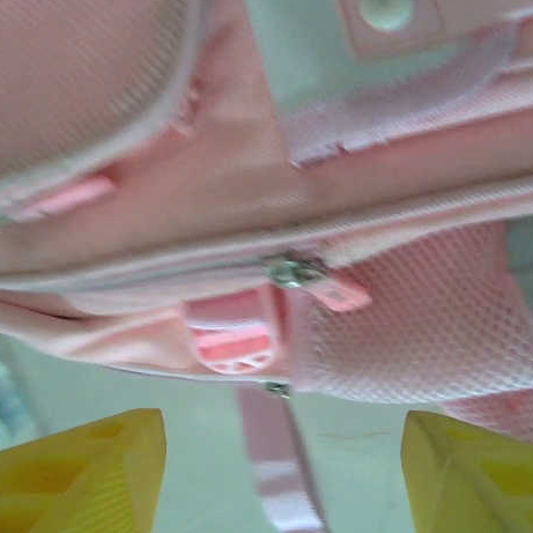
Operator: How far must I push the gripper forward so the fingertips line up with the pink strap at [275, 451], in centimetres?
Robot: Looking down the gripper's axis, the fingertips are behind the pink strap at [275, 451] by 9.8 centimeters.
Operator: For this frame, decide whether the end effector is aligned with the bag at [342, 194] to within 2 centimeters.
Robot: No.
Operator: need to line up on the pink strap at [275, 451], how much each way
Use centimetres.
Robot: Aligning the claw with the pink strap at [275, 451] in the gripper's own frame takes 0.3 centimeters left and 11.7 centimeters down.
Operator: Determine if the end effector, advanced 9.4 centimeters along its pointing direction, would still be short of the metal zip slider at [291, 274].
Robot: No.
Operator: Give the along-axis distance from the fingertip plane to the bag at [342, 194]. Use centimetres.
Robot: The approach depth from the fingertips to the bag at [342, 194] is about 4.9 centimeters.
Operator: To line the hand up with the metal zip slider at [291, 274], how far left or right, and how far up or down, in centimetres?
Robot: For the TCP to aim directly at the metal zip slider at [291, 274], the required in-plane correction is 0.2 centimeters right and 1.1 centimeters up.
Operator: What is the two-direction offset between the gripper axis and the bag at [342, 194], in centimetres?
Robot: In the end effector's frame, pointing the fingers straight at the bag at [342, 194] calls for a shift of 1.6 centimeters right and 3.6 centimeters up.
